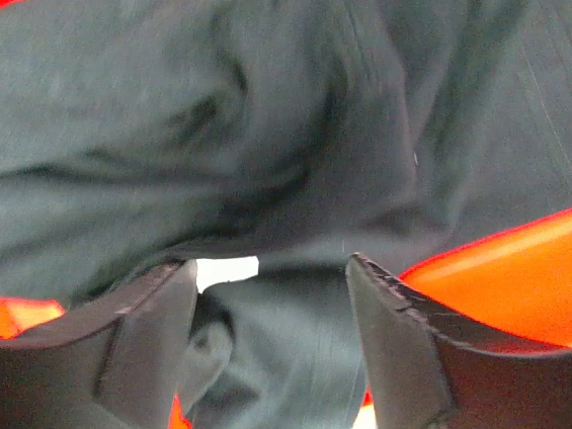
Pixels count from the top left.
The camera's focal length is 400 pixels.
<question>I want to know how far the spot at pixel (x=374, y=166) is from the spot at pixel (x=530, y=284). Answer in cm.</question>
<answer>Roughly 12.5cm in a straight line.</answer>
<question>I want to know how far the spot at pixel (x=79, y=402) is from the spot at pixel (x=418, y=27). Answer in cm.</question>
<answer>Roughly 18.7cm in a straight line.</answer>
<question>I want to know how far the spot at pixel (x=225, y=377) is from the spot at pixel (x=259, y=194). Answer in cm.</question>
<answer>Roughly 10.0cm in a straight line.</answer>
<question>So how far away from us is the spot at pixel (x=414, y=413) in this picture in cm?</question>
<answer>The depth is 8.0cm.</answer>
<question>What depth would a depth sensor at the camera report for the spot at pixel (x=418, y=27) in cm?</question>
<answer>Roughly 17.7cm from the viewpoint.</answer>
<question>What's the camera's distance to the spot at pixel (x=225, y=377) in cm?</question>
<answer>About 20.0cm from the camera.</answer>
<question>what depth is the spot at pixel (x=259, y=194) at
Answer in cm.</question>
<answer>Roughly 16.7cm.</answer>
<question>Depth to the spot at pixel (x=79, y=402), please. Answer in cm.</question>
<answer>About 6.2cm from the camera.</answer>
